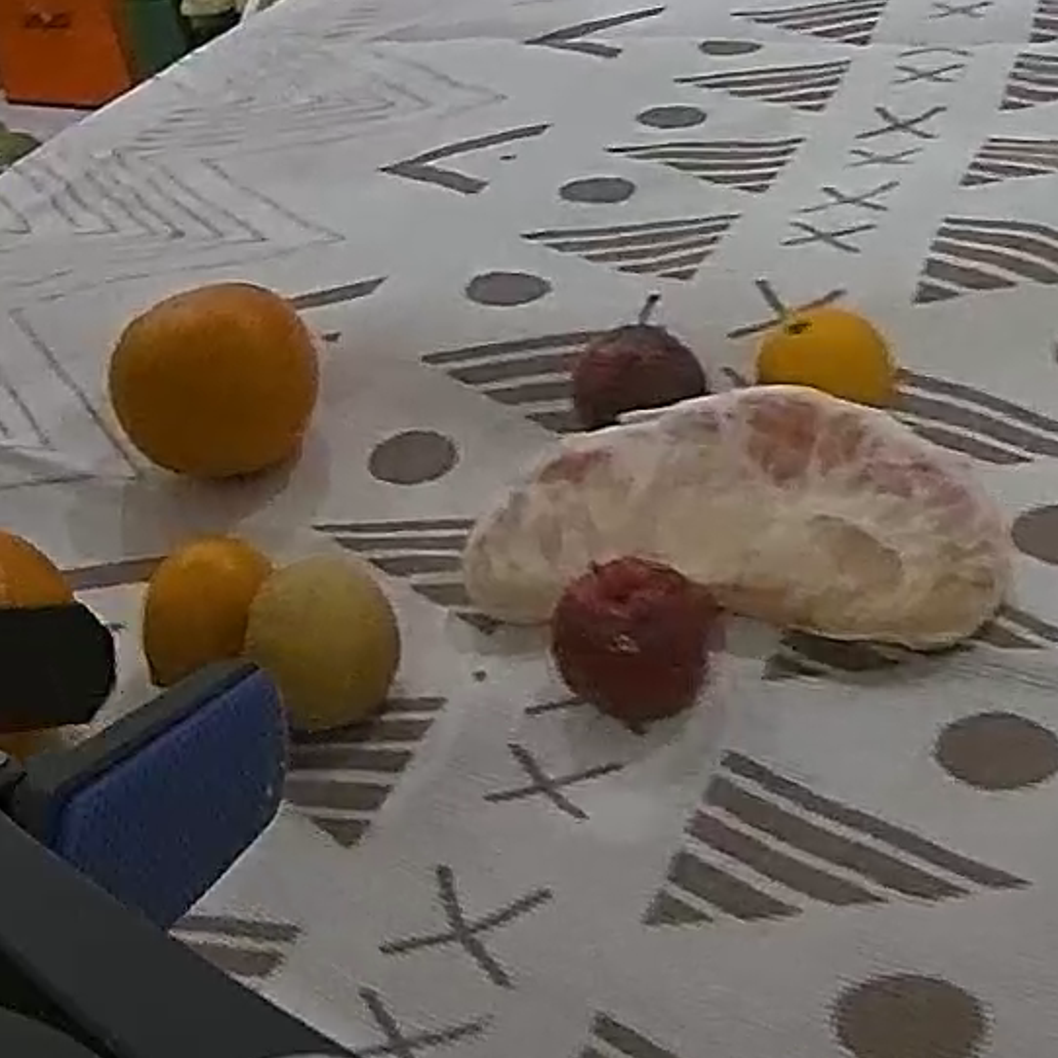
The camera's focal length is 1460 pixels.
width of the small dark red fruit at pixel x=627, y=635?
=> roughly 25mm
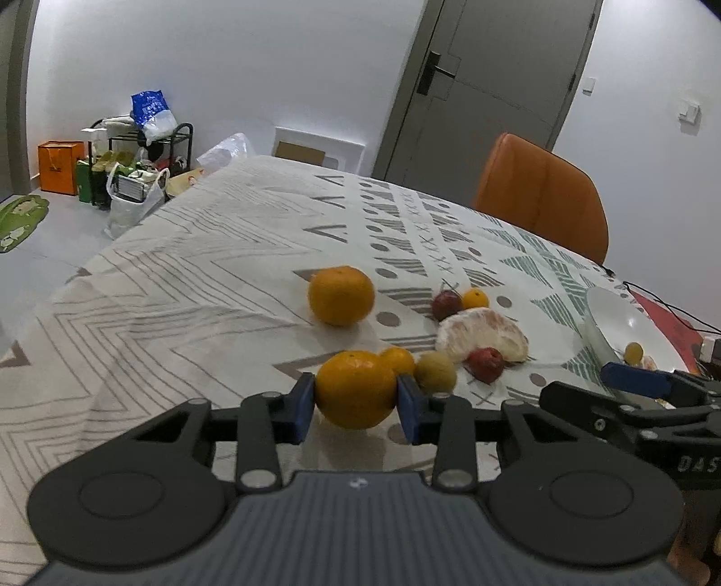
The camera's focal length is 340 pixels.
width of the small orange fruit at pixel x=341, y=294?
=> roughly 44mm
